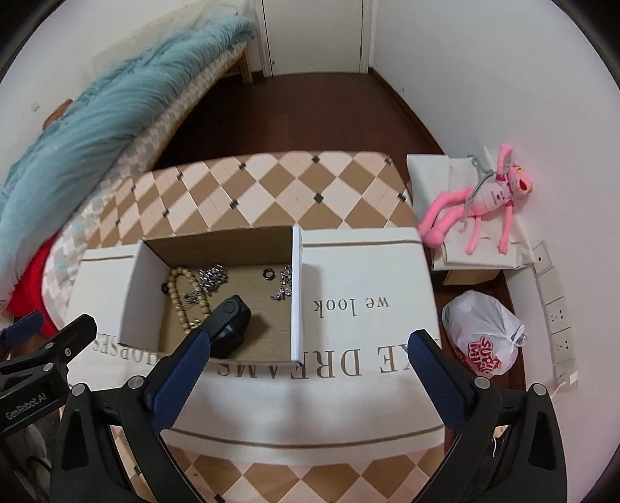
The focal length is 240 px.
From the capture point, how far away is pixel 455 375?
68mm

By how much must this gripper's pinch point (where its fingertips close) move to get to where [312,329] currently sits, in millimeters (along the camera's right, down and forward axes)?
(4, 32, 110)

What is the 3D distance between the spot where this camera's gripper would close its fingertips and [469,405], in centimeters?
9.1

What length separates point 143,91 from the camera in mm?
397

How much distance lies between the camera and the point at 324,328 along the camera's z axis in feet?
0.783

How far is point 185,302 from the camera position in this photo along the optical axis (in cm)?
25.4

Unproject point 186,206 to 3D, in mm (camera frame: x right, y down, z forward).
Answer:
(-186, -87, 326)

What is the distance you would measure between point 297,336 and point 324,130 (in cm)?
122.6

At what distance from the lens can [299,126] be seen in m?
1.155

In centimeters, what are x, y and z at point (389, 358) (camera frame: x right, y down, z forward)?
(8.3, 9.7, 22.1)

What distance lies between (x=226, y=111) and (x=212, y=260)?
5.025 ft

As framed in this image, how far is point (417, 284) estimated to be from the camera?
256 millimetres

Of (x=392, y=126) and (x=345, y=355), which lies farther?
(x=392, y=126)

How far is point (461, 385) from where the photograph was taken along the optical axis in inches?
2.48

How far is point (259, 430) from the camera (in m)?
0.191

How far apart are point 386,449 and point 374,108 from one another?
1.631m

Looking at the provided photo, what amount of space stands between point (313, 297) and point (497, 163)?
70.2 centimetres

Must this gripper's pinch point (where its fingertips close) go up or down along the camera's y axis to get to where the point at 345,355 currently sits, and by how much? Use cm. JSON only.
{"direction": "down", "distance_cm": 5.6}

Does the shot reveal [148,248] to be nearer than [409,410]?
No

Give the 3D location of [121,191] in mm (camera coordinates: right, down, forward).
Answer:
(-387, -149, 367)

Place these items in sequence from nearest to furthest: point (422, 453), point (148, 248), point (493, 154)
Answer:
point (422, 453) < point (148, 248) < point (493, 154)

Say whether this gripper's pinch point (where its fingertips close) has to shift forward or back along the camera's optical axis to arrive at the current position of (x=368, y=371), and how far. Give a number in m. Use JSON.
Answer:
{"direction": "forward", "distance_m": 0.087}

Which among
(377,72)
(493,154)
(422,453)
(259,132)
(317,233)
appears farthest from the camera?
(377,72)

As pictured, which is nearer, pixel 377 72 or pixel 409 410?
pixel 409 410

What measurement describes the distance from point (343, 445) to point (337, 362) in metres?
0.089

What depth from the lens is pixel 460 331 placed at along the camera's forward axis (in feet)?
1.761

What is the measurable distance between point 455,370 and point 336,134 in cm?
125.7
